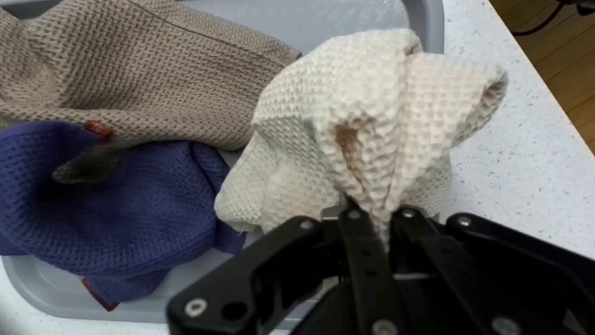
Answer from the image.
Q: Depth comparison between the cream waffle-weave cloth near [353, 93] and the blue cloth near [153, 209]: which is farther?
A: blue cloth
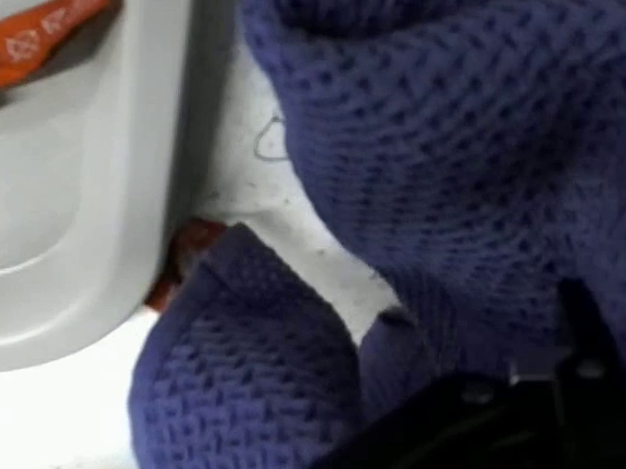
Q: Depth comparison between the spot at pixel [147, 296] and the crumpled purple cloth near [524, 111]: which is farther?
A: spot at pixel [147, 296]
